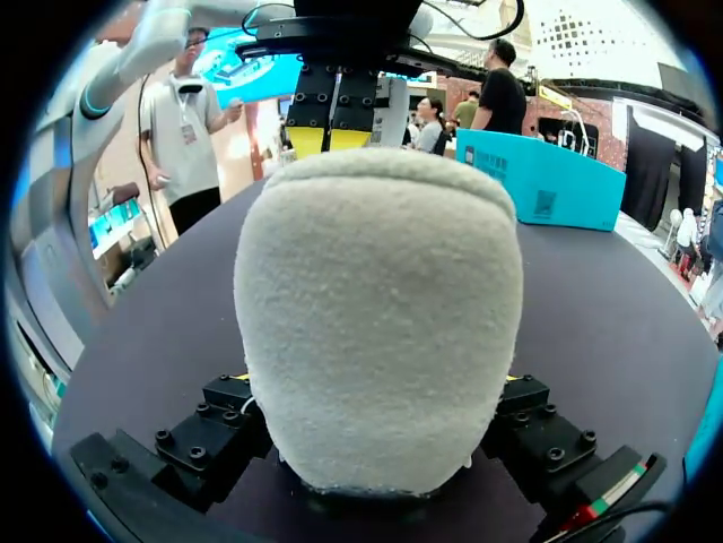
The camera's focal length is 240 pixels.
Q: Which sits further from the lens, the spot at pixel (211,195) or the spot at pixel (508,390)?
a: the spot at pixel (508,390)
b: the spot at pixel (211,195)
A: b: the spot at pixel (211,195)
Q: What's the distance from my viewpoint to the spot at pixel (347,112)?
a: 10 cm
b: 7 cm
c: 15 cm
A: a: 10 cm
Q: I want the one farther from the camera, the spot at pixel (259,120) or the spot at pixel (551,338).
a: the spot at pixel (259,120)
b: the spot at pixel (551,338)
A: a: the spot at pixel (259,120)
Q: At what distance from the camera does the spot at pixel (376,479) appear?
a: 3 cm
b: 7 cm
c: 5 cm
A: c: 5 cm
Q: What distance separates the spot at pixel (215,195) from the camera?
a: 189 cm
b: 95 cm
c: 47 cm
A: b: 95 cm
